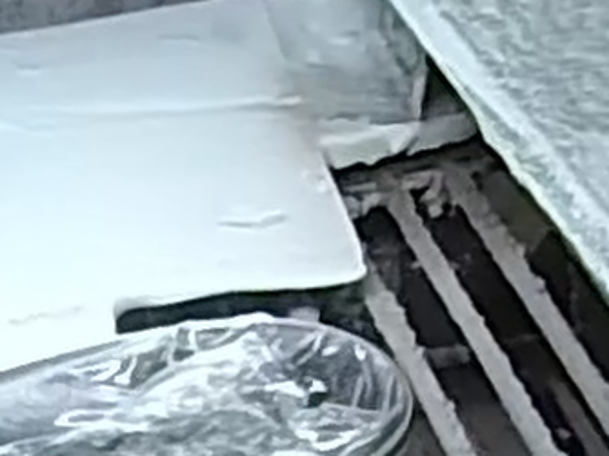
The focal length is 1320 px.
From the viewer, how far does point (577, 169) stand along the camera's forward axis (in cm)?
93.1

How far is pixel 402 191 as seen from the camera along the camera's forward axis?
49.27 inches

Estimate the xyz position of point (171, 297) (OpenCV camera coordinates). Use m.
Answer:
(-0.103, 0.054, 1.024)

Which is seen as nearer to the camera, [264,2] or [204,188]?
[204,188]

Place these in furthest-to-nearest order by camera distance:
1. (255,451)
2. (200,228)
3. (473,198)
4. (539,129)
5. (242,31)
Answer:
(242,31), (473,198), (200,228), (539,129), (255,451)

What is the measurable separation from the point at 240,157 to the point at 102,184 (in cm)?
12.5

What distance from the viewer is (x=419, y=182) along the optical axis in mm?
1285

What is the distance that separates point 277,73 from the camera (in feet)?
4.278

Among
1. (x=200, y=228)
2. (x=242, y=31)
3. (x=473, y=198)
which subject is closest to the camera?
(x=200, y=228)

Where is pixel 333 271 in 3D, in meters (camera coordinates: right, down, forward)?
(0.023, 0.035, 1.059)

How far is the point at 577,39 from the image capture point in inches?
35.26

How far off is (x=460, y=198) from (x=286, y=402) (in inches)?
32.30

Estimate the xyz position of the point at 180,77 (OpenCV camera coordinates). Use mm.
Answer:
(-121, -147, 1308)

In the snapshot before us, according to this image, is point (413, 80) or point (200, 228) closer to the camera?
point (200, 228)

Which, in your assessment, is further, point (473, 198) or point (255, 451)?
point (473, 198)

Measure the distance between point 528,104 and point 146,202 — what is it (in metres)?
0.329

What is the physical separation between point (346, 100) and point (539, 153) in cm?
34.0

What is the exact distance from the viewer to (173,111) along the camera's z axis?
124.6 cm

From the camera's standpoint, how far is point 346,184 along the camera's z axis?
127.9 centimetres

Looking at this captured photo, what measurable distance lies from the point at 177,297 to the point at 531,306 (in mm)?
306

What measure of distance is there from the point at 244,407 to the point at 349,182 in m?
0.834

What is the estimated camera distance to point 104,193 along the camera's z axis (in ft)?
3.687

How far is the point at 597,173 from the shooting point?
90.3 cm
